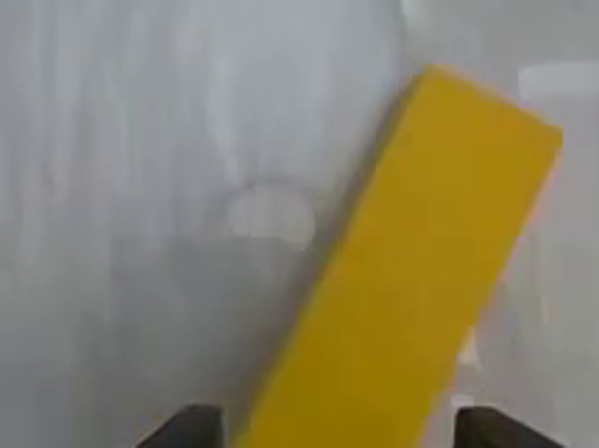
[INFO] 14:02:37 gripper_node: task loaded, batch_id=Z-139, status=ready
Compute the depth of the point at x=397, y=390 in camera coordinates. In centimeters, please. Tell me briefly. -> The point at x=397, y=390 is at a depth of 13.6 cm.
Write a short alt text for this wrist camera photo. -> A yellow rectangular bar lies diagonally on a grey surface, with dark gripper tips at the bottom edge.
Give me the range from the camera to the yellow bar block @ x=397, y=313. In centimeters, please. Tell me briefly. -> The yellow bar block @ x=397, y=313 has a depth from the camera of 13.8 cm.
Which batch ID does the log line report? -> Z-139
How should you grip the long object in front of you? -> Across its narrower width
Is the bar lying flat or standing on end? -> Lying flat
